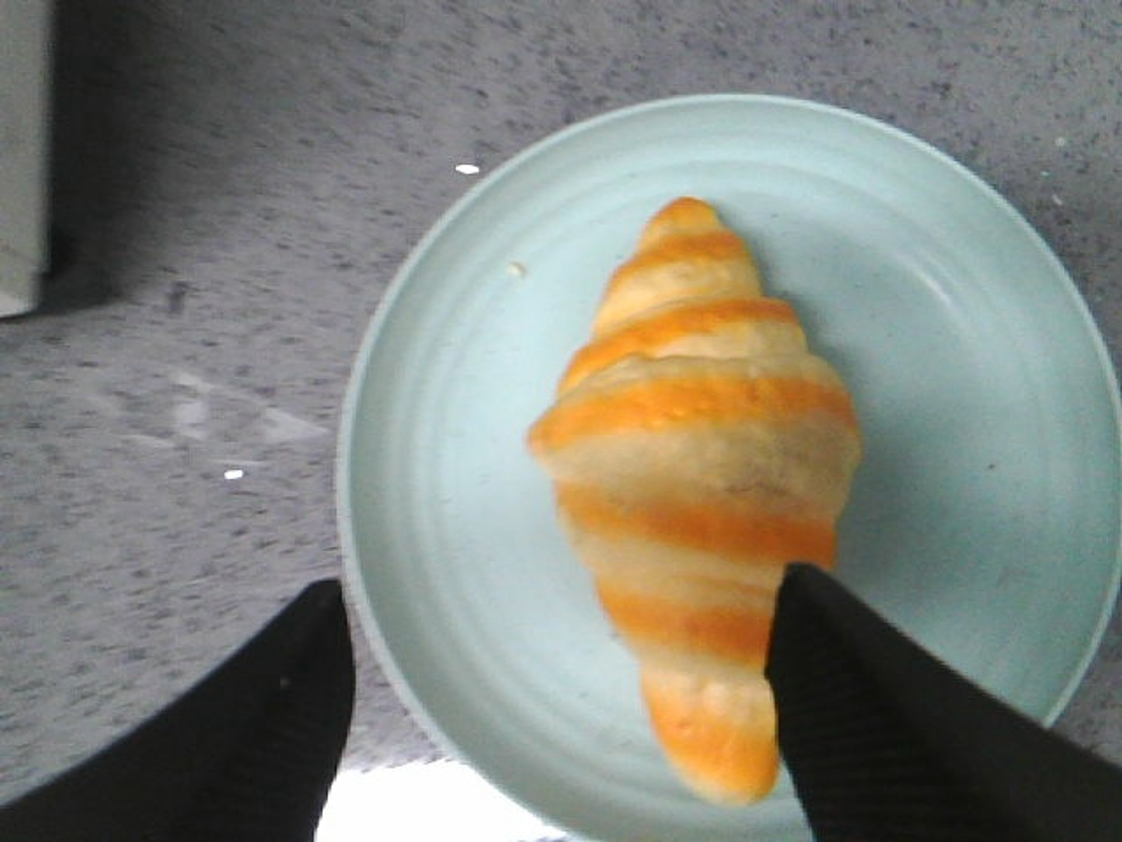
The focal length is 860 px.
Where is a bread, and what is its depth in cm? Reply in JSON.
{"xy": [695, 442], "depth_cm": 20.2}
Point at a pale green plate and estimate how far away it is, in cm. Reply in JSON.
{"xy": [979, 525], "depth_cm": 23.6}
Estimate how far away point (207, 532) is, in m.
0.262
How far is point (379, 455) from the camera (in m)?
0.243
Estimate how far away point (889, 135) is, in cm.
23.7
